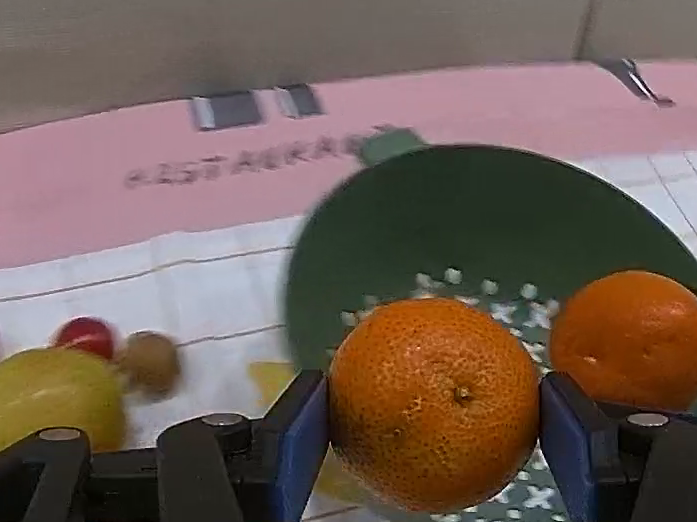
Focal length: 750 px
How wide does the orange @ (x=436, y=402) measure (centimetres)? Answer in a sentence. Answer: The physical width of the orange @ (x=436, y=402) comes out to 3.8 cm.
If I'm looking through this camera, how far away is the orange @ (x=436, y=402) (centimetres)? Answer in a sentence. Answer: The orange @ (x=436, y=402) appears at a camera distance of 12.5 cm.
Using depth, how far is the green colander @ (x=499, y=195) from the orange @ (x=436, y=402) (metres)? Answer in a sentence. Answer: The green colander @ (x=499, y=195) and the orange @ (x=436, y=402) are 0.244 m apart.
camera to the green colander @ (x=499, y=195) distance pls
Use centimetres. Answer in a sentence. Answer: From where the picture was taken, the green colander @ (x=499, y=195) is about 36.4 cm away.
